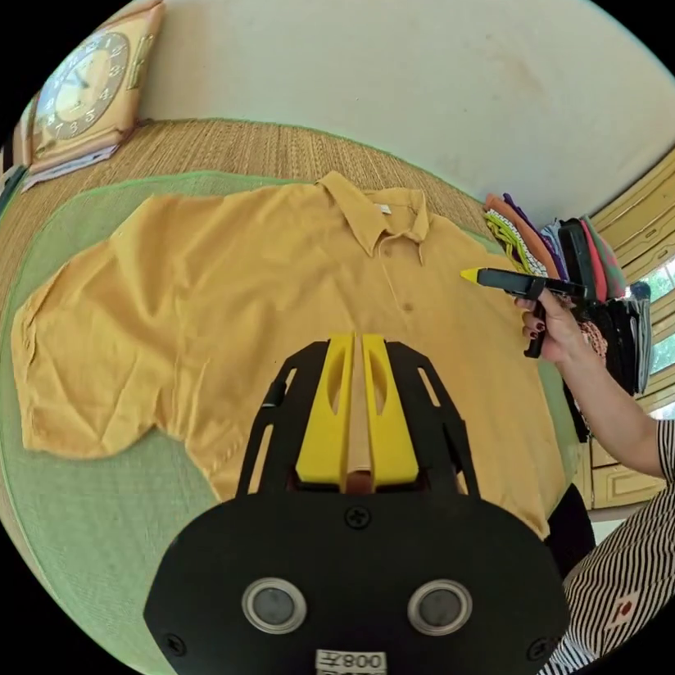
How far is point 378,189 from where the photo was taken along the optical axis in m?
0.406

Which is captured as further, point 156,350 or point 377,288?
point 377,288

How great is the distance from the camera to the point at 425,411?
0.076 meters

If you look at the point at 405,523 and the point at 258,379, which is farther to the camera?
the point at 258,379

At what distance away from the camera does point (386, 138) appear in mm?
465

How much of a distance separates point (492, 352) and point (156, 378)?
1.528ft

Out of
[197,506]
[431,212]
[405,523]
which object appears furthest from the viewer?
[431,212]

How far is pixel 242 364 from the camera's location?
0.207 meters

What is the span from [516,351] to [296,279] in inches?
16.64

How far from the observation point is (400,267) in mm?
331

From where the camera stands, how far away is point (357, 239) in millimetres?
315

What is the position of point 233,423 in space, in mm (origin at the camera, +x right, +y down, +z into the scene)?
(-94, 75, 186)

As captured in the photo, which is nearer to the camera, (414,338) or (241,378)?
(241,378)

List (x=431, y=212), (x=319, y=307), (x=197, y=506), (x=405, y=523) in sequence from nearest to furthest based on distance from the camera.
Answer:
(x=405, y=523) < (x=197, y=506) < (x=319, y=307) < (x=431, y=212)

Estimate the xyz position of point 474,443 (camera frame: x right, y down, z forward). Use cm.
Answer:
(18.6, 14.6, 25.9)

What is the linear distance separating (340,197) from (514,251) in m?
0.593

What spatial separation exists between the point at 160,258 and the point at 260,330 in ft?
0.471

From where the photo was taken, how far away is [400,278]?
322 mm

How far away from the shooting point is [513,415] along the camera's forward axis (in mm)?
305

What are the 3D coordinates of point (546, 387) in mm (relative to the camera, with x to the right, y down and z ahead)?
(502, 118, 401)

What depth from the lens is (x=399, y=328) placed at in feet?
0.945

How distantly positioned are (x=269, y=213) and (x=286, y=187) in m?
0.066

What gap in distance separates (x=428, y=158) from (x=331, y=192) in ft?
1.496
